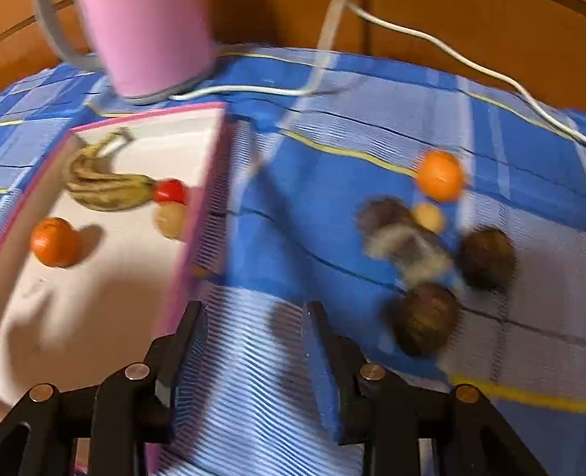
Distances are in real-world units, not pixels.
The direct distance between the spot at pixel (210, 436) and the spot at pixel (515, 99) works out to 0.452 metres.
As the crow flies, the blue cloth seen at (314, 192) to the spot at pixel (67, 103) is 0.447 metres.
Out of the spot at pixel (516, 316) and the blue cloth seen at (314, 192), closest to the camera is the spot at pixel (516, 316).
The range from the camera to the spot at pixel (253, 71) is 0.361 metres.
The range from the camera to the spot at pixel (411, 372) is 0.165 metres.
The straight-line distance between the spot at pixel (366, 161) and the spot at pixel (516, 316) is 0.169 metres.
